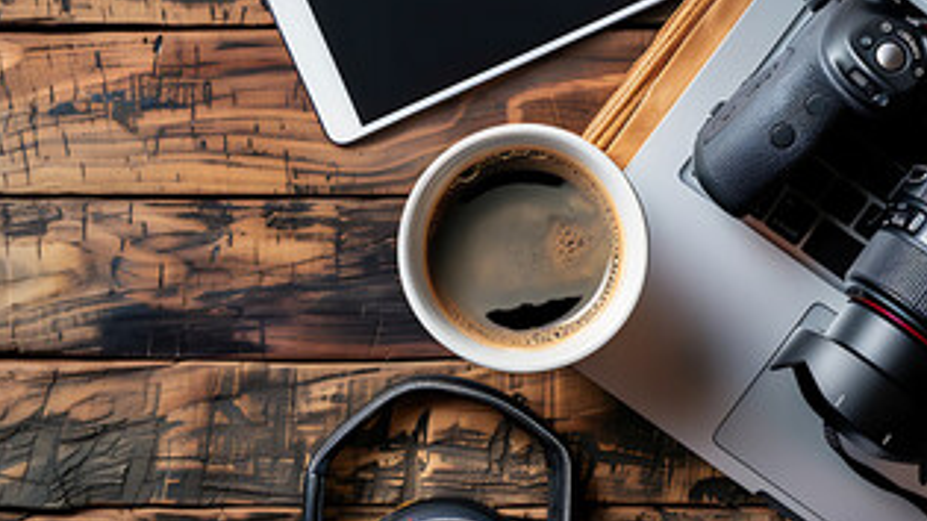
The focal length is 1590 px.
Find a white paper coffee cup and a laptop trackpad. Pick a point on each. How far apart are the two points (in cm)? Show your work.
White paper coffee cup: at (587, 319), depth ~ 71.8 cm
Laptop trackpad: at (825, 475), depth ~ 75.9 cm
Gap in the image plane ~ 14.1 cm
Depth gap = 75.9 - 71.8 = 4.1 cm
Straight-line distance = sqrt(gap in the image plane**2 + depth gap**2) = sqrt(14.1**2 + 4.1**2) = 14.7 cm
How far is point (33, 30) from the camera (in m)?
0.803
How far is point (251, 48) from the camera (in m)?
0.798
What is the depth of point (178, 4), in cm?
80.2
